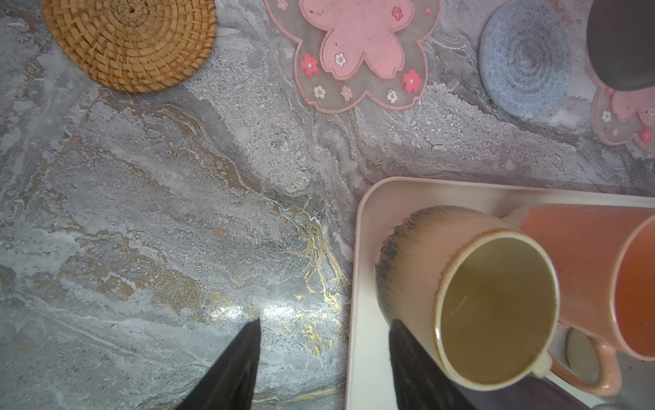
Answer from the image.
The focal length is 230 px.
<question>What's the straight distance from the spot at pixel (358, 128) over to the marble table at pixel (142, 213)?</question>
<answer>7.2 in</answer>
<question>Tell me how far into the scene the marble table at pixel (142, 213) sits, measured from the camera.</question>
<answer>6.9 in</answer>
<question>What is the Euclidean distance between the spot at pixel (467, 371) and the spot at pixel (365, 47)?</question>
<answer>9.1 in</answer>
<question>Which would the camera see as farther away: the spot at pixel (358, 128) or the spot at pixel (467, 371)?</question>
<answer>the spot at pixel (358, 128)</answer>
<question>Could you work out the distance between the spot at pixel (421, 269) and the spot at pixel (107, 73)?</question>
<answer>9.5 in</answer>
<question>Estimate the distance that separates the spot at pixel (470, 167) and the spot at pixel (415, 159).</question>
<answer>2.4 in</answer>
